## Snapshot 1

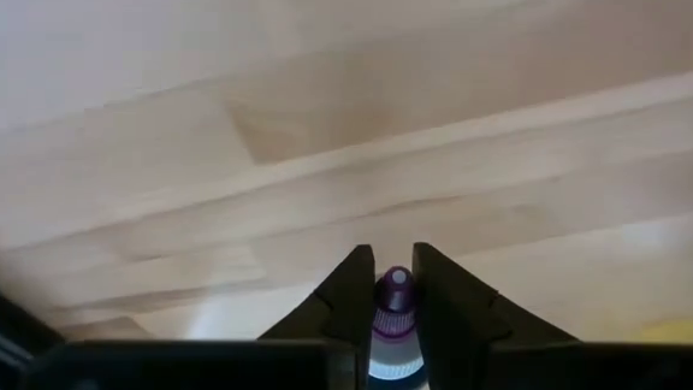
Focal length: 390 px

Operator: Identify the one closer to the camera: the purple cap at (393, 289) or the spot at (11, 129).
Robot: purple cap at (393, 289)
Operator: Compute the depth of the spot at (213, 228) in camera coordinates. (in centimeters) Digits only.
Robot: 22.3
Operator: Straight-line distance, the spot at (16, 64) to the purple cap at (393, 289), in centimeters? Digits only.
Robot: 17.6
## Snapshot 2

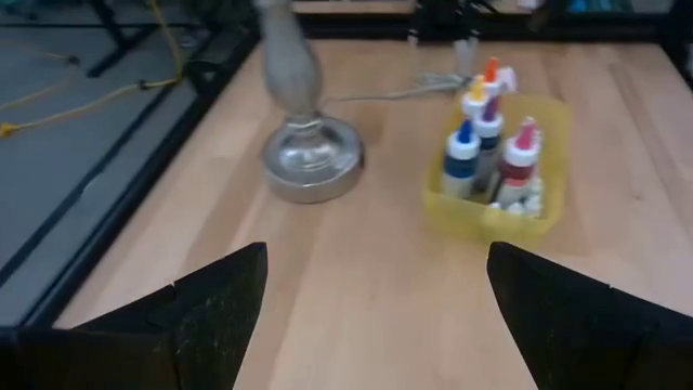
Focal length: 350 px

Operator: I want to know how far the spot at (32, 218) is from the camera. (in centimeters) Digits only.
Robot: 163.4
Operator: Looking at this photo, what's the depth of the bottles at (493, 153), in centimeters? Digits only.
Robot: 36.4
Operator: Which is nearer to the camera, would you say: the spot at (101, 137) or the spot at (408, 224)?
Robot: spot at (408, 224)
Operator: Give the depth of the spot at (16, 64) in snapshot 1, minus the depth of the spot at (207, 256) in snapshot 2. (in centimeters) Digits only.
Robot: -24.2
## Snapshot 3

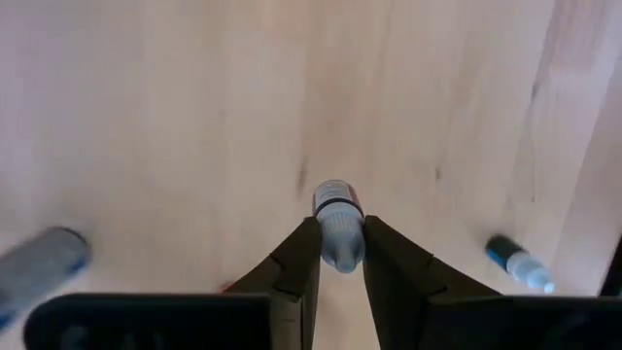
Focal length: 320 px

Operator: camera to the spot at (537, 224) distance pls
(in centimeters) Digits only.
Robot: 22.3
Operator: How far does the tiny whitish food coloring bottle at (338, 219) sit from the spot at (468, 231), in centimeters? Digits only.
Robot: 15.8
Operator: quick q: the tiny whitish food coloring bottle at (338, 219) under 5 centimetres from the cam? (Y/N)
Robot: N
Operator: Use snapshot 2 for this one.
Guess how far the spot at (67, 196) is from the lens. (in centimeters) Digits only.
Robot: 168.0
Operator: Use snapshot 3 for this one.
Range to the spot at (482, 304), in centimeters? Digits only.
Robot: 4.2
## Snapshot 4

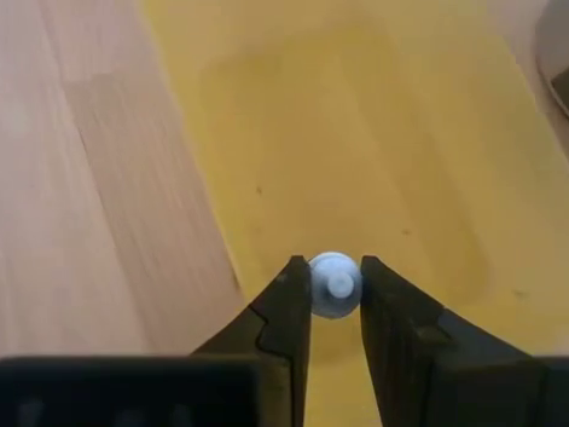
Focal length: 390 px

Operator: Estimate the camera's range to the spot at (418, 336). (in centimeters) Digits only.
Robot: 6.6
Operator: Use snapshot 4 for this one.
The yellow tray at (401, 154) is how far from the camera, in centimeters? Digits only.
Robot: 20.2
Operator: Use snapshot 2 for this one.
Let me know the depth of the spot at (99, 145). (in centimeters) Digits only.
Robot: 195.6
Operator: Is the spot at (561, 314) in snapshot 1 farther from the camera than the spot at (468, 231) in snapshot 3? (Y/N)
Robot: Y
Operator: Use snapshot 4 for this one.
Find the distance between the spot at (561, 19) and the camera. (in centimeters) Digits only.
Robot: 21.5
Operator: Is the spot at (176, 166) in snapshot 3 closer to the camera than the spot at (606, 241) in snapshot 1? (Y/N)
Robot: Y
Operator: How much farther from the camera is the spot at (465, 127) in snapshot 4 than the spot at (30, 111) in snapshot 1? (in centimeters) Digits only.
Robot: 3.4
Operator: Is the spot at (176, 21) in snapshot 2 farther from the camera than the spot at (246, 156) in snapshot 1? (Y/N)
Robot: Y
